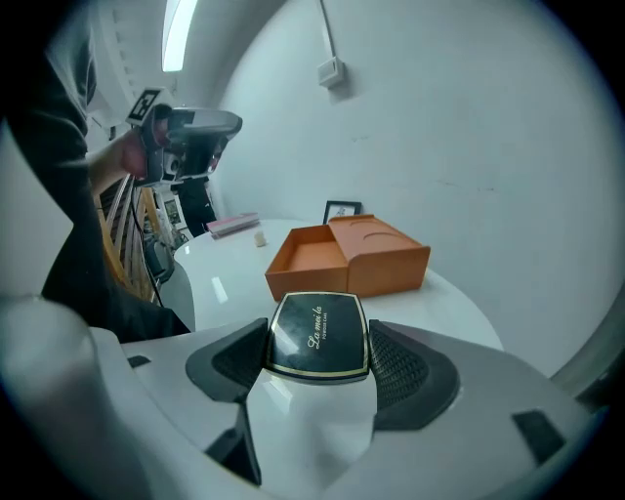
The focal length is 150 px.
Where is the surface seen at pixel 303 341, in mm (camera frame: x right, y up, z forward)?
(-6, -57, 82)

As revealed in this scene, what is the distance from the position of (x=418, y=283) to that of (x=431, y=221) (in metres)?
0.218

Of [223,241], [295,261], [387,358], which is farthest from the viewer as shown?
[223,241]

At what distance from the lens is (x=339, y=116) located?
15.97 inches

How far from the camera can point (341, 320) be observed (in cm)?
9.0

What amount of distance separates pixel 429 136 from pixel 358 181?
0.250 meters

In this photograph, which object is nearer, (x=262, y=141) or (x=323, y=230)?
(x=323, y=230)

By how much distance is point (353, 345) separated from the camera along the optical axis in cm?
7.8

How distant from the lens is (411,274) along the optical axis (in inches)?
8.73

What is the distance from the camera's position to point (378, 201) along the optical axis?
43.5 cm

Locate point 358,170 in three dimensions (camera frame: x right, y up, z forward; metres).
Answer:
(0.151, 0.261, 0.443)

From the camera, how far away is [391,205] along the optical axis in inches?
16.10

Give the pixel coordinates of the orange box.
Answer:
(345, 257)

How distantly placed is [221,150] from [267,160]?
0.744 meters

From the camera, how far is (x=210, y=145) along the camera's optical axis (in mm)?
170

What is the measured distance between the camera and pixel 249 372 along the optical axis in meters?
0.064

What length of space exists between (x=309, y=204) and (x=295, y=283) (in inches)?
20.61

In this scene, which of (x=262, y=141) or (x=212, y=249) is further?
(x=262, y=141)
